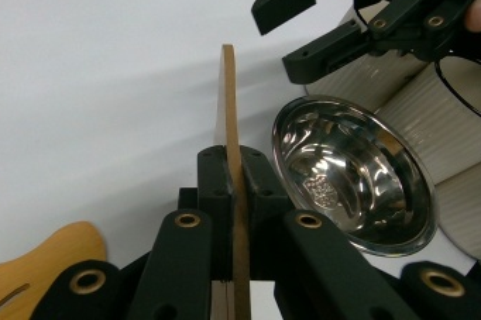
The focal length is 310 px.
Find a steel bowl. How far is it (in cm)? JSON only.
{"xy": [354, 175], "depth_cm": 26.9}
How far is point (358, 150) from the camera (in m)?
0.269
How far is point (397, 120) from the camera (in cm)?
26.8
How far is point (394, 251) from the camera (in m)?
0.192
